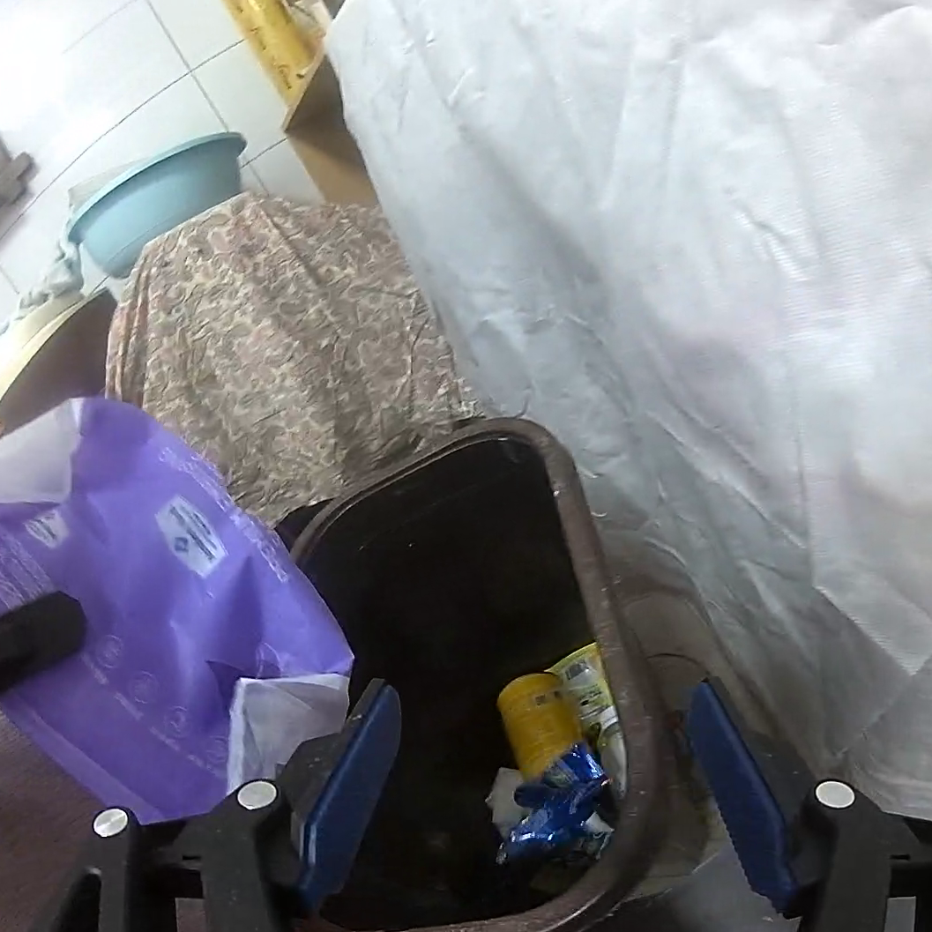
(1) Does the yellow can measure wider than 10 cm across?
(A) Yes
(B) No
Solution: B
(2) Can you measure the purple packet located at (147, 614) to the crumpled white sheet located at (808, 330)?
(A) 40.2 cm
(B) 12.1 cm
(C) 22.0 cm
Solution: C
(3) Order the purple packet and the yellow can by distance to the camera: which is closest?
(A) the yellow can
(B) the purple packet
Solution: B
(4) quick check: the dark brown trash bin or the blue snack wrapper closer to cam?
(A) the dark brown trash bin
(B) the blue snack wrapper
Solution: A
